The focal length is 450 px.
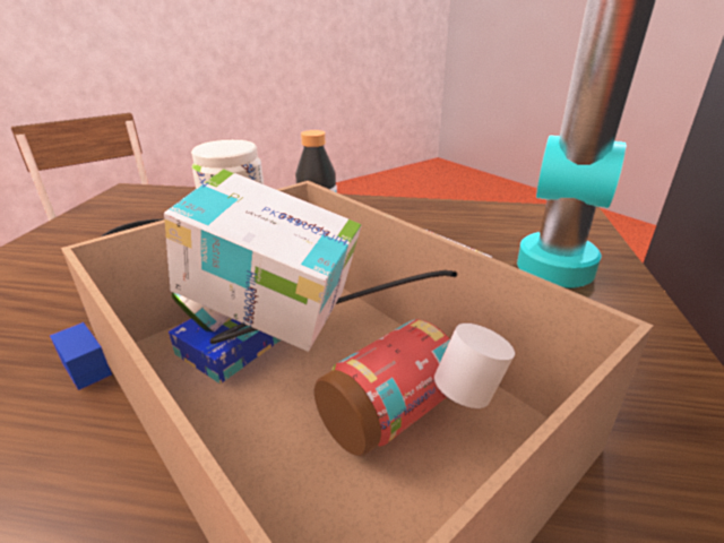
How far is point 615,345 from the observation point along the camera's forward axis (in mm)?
303

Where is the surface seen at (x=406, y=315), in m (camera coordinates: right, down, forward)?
(0.047, 0.046, 0.467)

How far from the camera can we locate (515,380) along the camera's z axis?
1.258ft

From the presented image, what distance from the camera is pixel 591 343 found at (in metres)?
0.317

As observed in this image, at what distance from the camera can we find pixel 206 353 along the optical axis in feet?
1.303

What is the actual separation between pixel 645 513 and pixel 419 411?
163 millimetres

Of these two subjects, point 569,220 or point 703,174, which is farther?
point 703,174

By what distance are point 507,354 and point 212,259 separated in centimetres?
21.4

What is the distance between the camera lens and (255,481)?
32.2 centimetres

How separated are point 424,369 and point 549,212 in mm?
303

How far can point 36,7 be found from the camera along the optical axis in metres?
2.156

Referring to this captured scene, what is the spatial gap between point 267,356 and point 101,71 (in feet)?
8.657

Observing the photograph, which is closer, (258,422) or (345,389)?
(345,389)

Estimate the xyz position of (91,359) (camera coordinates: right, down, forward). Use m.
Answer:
(-0.244, 0.079, 0.402)

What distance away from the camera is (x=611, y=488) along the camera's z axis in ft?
1.044

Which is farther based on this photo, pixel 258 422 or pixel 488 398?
pixel 258 422

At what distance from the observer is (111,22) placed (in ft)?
7.711

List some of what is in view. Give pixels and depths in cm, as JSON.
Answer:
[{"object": "jar", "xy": [382, 387], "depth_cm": 31.4}, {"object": "block", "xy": [82, 355], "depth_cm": 39.5}, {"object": "cylinder", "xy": [473, 365], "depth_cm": 29.9}, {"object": "box", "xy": [259, 256], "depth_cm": 29.4}]
